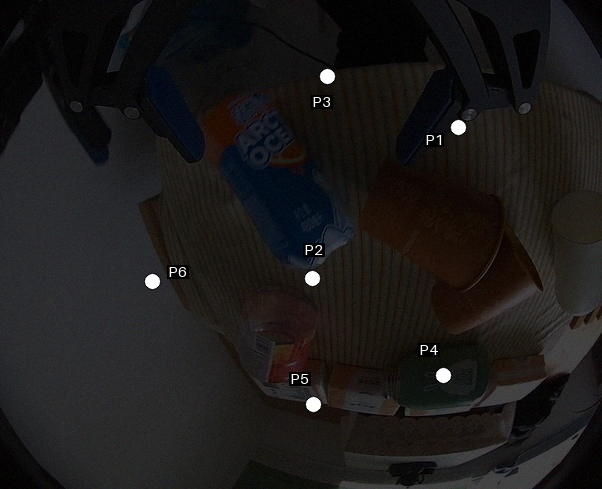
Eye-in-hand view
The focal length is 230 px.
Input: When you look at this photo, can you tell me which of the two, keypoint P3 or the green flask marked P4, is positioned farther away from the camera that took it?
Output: The green flask marked P4
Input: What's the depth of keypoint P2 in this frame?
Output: About 0.238 metres
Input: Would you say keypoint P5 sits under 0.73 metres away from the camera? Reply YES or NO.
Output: NO
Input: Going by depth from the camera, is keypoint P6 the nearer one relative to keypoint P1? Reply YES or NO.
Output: NO
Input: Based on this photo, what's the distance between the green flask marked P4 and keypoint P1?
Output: About 0.229 metres
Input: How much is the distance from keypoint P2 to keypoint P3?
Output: About 0.190 metres
